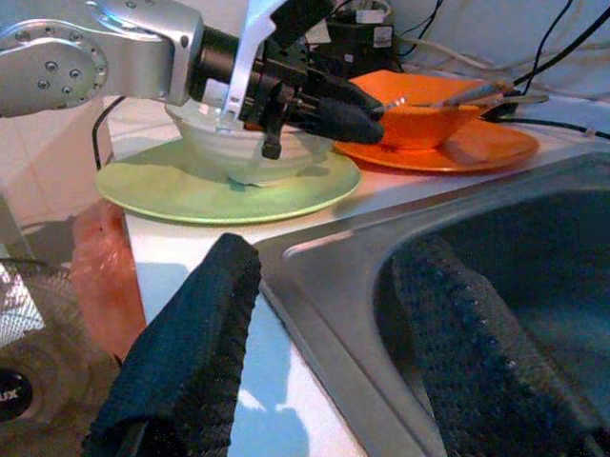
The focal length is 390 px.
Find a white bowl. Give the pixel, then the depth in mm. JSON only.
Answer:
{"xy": [251, 153], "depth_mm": 294}

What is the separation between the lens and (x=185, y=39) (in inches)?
9.30

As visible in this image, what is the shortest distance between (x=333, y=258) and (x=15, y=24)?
0.734 ft

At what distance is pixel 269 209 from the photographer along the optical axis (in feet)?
0.985

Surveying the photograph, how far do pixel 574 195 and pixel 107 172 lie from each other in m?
0.435

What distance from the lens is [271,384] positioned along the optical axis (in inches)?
7.18

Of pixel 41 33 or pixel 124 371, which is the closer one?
pixel 124 371

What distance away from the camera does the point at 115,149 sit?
494 mm

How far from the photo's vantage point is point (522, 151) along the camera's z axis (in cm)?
38.7

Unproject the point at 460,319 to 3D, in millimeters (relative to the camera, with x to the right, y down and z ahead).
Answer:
(29, 19, 70)

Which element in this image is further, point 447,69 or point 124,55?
point 447,69

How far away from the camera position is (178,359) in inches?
2.39

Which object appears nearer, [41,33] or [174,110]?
[41,33]

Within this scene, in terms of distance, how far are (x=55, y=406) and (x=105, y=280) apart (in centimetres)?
41.5

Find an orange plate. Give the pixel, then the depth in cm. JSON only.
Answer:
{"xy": [467, 147], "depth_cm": 41.9}

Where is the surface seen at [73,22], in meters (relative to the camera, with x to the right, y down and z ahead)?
(-0.129, -0.110, 0.211)

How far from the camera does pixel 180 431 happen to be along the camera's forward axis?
0.183 ft

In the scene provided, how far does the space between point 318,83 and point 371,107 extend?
4.6 centimetres

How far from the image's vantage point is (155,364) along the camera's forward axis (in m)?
0.060
